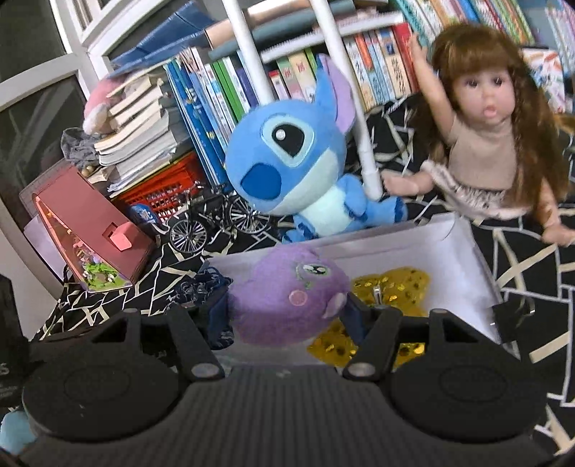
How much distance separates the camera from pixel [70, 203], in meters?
~0.359 m
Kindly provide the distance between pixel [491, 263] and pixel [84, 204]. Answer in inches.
~23.3 in
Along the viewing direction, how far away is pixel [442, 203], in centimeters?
~28.7 cm
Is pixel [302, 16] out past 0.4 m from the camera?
no
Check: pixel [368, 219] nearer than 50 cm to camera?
yes
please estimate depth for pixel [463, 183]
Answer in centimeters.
~25.4 cm
